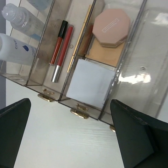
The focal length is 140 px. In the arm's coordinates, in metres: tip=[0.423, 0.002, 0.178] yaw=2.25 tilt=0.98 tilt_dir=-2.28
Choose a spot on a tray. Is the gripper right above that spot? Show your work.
Tray: at (160, 70)
Where the gripper would land: (88, 99)
Gap right in the image ≈ 0.133 m
Gap up in the image ≈ 0.055 m
Image right, in the arm's axes = (cos(yaw), sin(yaw)) = (cos(2.25), sin(2.25)) = (-0.628, 0.778)
Image up, in the arm's axes = (-sin(yaw), cos(yaw)) = (-0.778, -0.628)
Move = gap right × image right + gap up × image up = 0.133 × (-0.628, 0.778) + 0.055 × (-0.778, -0.628) = (-0.126, 0.069) m
New position = tip + move = (0.423, 0.002) + (-0.126, 0.069) = (0.297, 0.071) m
Distance to move = √((-0.126)² + 0.069²) = 0.144 m
Lined up (within 0.02 m)? 0.144 ≥ 0.02, so no
